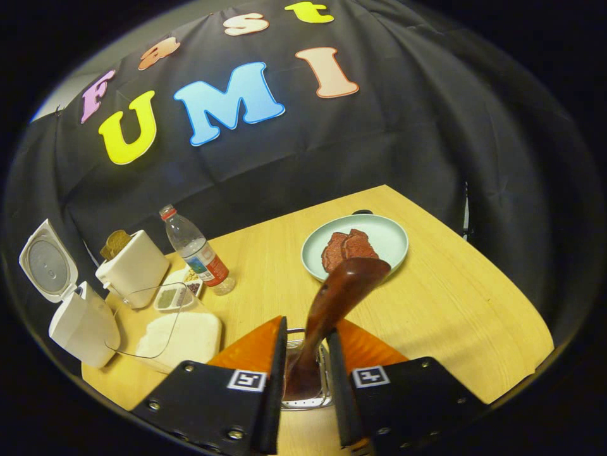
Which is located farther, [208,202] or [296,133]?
[208,202]

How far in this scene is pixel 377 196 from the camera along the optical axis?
0.561 m

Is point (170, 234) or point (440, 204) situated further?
point (440, 204)

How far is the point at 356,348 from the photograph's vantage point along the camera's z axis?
0.090m

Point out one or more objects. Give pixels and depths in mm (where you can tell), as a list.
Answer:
- rice cooker (79,319)
- bench (465,316)
- wire chopstick holder (324,370)
- wooden spoon (336,303): 87 mm

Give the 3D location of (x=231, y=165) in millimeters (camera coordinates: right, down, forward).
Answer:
(-256, -254, 669)

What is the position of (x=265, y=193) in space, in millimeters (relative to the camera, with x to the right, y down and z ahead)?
(-140, -144, 732)

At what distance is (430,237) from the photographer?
33.7 centimetres

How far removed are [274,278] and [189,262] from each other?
0.577 feet

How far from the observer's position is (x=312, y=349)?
0.109 metres

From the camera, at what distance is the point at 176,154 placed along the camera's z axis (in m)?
0.614

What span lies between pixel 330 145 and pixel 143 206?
0.826m

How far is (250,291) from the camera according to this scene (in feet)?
1.253

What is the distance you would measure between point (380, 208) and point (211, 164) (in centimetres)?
59.3

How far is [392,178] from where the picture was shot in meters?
0.733

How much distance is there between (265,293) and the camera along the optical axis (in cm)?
36.5

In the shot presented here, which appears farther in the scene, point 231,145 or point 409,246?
point 231,145

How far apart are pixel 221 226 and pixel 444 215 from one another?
92.9cm
